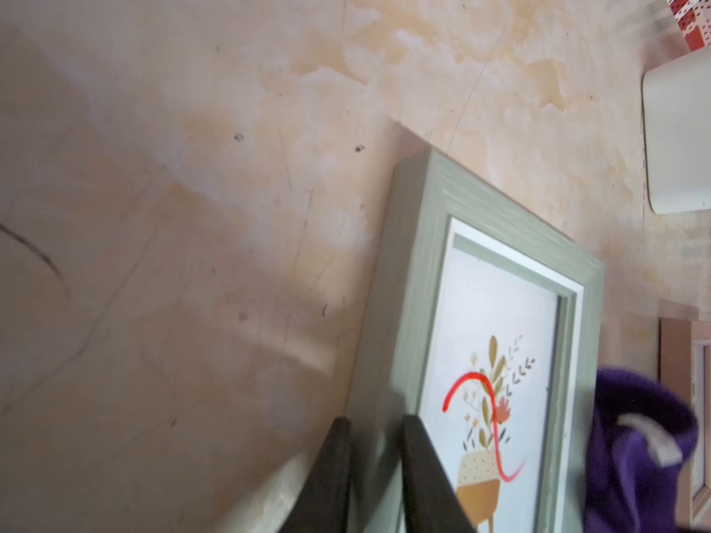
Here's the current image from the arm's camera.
Question: distance from fingertips to the red squiggle at pixel column 495, row 415?
Answer: approx 2.7 inches

